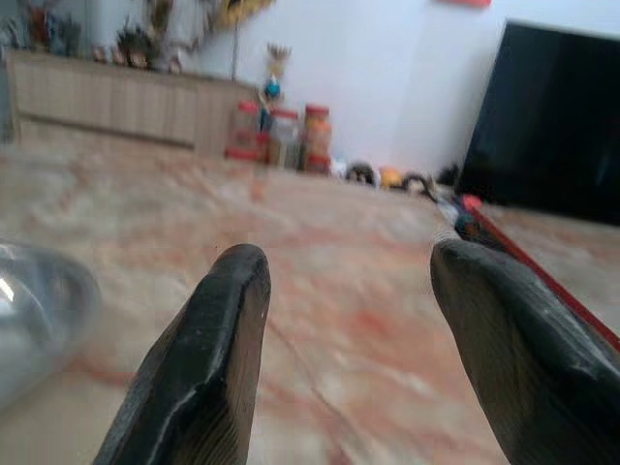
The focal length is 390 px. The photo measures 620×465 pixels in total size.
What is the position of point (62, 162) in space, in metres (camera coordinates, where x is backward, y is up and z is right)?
(-0.838, 0.141, -0.526)

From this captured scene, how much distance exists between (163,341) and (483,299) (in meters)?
0.059

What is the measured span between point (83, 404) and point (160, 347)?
225mm

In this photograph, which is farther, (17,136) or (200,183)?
(17,136)

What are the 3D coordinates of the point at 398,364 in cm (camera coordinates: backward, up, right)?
(-35.1, -12.2, 8.1)

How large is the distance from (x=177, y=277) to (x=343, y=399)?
22.7 cm

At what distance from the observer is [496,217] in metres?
0.988

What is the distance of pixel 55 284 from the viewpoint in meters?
0.287

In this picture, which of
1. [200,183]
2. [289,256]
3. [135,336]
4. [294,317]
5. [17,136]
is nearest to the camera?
[135,336]

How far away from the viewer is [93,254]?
0.445 metres

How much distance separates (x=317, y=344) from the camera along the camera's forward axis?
35.9 cm

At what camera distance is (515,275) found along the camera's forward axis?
7.3 centimetres

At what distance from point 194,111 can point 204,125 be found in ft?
0.215

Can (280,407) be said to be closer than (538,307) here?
No

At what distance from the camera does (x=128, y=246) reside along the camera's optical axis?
481 mm

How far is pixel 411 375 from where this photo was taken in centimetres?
34.1

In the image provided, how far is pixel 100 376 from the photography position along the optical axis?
26.1 centimetres

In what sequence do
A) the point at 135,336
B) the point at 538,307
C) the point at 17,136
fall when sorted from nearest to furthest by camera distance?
1. the point at 538,307
2. the point at 135,336
3. the point at 17,136

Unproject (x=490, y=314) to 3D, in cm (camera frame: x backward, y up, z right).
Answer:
(-7.3, -1.6, 3.4)

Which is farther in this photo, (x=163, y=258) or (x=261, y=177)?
(x=261, y=177)

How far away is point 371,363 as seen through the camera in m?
0.346

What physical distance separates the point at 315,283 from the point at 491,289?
0.402 m

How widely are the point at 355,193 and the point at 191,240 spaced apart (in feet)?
1.984
